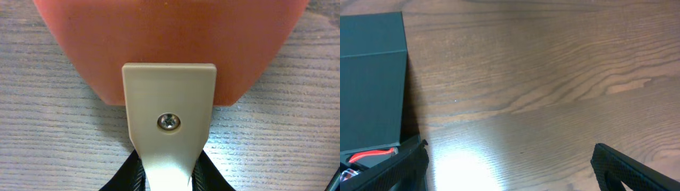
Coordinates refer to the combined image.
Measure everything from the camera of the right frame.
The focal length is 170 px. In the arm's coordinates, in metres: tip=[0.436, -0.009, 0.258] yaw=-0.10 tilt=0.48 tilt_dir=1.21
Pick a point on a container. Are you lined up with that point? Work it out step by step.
Container: at (372, 79)
Where the gripper would land: (491, 116)
Offset right in the image ~ -0.218 m
Offset up in the image ~ 0.069 m
Image right, in the arm's axes = (cos(yaw), sin(yaw)) = (cos(-0.10), sin(-0.10)) = (0.995, -0.100)
Image up, in the arm's axes = (-sin(yaw), cos(yaw)) = (0.100, 0.995)
Move = offset right * image right + offset up * image up = -0.218 * (0.995, -0.100) + 0.069 * (0.100, 0.995) = (-0.210, 0.090) m
Goal = tip + move = (0.436, -0.009) + (-0.210, 0.090) = (0.226, 0.081) m
Length of the move = sqrt((-0.210)**2 + 0.090**2) = 0.228 m
Lined up (within 0.02 m)? 0.228 >= 0.02, so no
